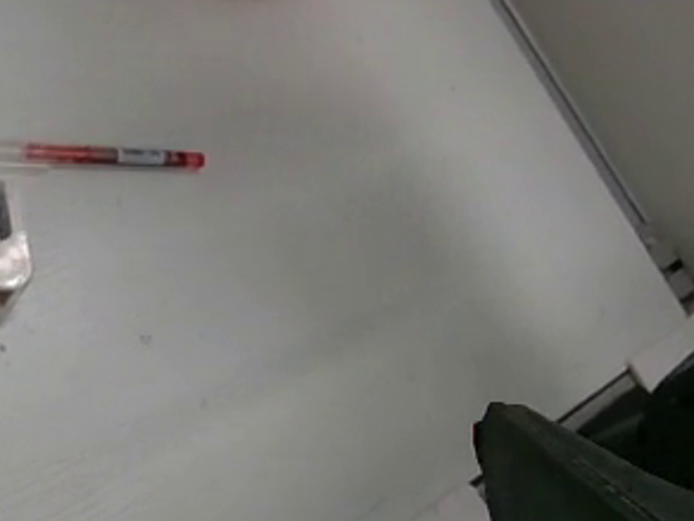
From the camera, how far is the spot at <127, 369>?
Depth: 0.470 metres.

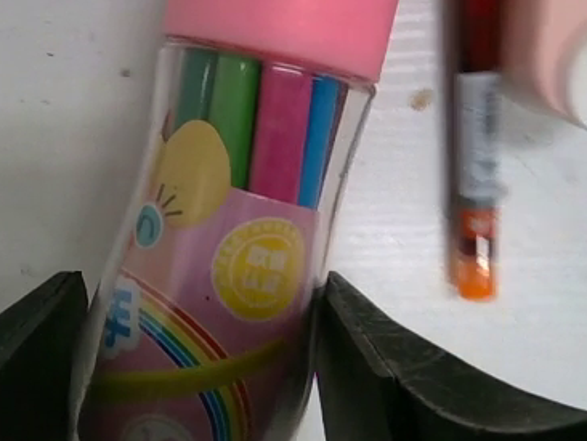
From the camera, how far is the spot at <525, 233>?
Depth: 0.169 metres.

